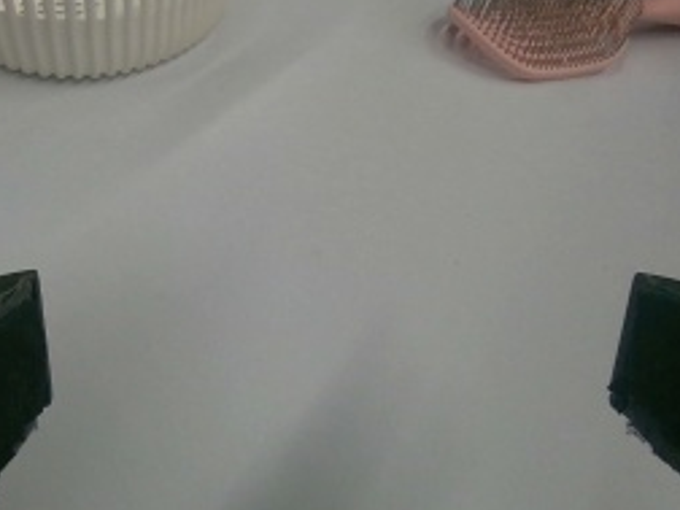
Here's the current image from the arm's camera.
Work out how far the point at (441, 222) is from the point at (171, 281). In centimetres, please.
Approx. 11 centimetres.
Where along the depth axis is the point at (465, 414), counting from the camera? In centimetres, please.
Approx. 19 centimetres.
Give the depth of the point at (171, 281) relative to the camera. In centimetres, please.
Approx. 20 centimetres.
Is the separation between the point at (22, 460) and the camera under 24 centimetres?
Yes.
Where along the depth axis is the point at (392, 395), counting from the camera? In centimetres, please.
Approx. 19 centimetres.
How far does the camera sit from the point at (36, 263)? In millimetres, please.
Approx. 187 millimetres.
